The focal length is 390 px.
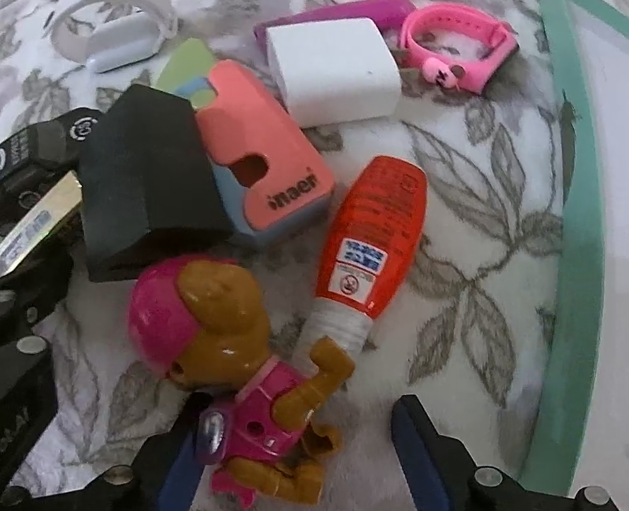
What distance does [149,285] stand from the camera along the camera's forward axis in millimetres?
92

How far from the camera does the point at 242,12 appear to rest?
0.552 ft

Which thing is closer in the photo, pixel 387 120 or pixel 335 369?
pixel 335 369

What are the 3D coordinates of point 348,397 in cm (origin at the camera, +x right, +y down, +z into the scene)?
(1.1, 4.6, 12.0)

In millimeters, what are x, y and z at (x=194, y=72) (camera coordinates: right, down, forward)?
(-47, -75, 138)

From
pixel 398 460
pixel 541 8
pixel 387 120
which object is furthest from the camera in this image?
pixel 541 8

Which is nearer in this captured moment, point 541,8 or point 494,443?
point 494,443

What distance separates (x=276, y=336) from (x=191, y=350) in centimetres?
3.8

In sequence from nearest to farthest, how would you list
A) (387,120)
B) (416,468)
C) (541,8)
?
(416,468), (387,120), (541,8)

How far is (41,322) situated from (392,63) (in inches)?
6.40

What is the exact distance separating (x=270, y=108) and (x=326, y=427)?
105mm

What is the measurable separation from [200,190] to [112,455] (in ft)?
0.311

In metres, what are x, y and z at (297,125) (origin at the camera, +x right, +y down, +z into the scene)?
(-0.006, -0.045, 0.130)

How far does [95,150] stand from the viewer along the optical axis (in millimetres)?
107

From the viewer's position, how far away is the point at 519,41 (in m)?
0.175

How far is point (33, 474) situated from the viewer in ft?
0.332

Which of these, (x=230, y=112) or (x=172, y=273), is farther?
(x=230, y=112)

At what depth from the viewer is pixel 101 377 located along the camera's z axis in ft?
0.380

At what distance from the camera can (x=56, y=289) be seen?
0.377ft

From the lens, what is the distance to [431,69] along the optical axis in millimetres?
148

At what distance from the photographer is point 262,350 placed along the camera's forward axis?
0.321ft

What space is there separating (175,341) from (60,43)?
15.5cm
